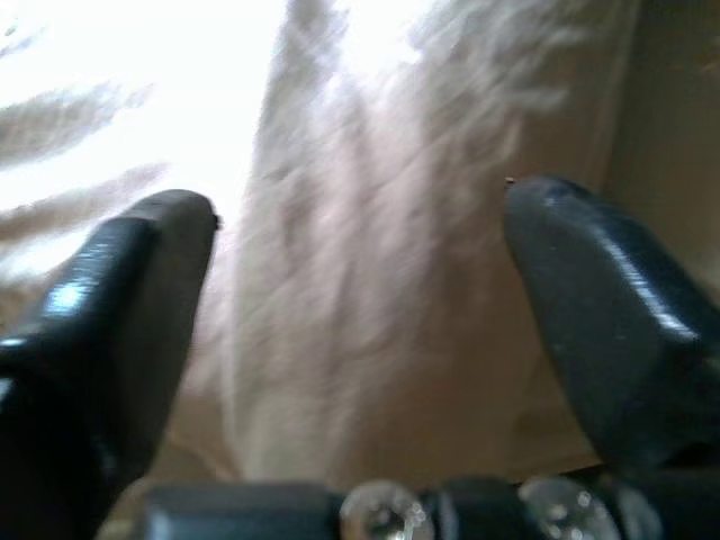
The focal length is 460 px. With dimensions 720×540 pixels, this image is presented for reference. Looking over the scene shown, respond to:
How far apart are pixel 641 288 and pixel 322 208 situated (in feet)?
0.329

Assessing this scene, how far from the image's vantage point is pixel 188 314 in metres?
0.081

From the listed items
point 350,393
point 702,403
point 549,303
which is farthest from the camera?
point 350,393

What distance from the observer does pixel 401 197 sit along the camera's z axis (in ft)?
0.468

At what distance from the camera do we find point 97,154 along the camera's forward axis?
0.191m

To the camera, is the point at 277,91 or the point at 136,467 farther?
the point at 277,91

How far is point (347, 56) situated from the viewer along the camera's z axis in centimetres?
17.0

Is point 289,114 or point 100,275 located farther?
point 289,114

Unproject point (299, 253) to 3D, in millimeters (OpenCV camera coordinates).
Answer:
(-18, -4, 140)

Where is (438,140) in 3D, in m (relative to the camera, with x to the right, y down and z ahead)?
(0.027, -0.042, 0.150)

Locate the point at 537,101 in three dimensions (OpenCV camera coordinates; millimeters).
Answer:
(67, -61, 167)

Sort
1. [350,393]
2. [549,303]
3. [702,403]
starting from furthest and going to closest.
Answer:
1. [350,393]
2. [549,303]
3. [702,403]

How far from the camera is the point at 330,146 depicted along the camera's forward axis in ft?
0.502

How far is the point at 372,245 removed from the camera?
138 mm

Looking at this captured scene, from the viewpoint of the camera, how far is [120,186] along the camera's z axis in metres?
0.178

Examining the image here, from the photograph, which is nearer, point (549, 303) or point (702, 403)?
point (702, 403)

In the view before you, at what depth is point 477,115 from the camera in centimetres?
15.5

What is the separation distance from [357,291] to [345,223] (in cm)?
2.2

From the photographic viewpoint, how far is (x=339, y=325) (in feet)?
0.436

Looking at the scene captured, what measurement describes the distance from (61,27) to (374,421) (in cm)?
26.2

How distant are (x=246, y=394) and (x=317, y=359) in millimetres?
24

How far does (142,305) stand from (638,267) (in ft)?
0.224

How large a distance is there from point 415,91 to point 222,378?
0.115 m
